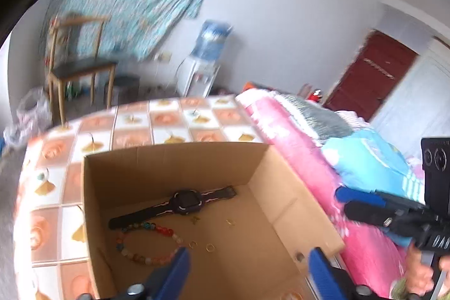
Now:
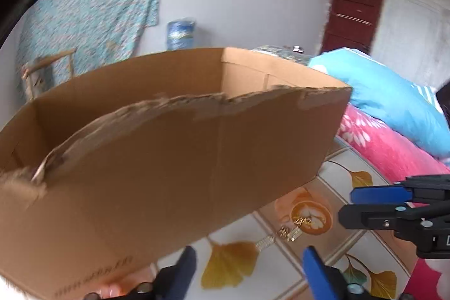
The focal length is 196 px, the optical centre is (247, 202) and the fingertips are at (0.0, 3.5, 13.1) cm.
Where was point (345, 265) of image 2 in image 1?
out of view
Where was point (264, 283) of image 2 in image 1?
out of view
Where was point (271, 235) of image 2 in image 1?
out of view
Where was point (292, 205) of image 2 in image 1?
[282, 293]
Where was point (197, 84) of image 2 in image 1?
[236, 172]
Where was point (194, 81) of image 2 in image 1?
[235, 169]
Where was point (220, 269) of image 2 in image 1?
out of view
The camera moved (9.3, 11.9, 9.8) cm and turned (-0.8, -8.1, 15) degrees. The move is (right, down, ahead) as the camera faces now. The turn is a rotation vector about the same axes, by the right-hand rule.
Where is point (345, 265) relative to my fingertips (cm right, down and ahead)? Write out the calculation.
In image 1: out of view, so can't triangulate
Depth: about 14.8 cm
Right of the camera: about 8.5 cm
Down from the camera: about 5.5 cm
Offset = (right, down, depth) - fingertips = (8.5, 5.5, 14.8) - (0.0, 3.5, 13.1) = (8.5, 2.0, 1.7) cm
Between the fingers? no
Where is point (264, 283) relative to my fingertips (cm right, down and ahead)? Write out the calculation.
In image 1: out of view, so can't triangulate
Depth: about 13.3 cm
Right of the camera: about 1.2 cm
Down from the camera: about 5.8 cm
Offset = (right, down, depth) - fingertips = (1.2, 5.8, 13.3) - (0.0, 3.5, 13.1) = (1.2, 2.3, 0.2) cm
Between the fingers? no
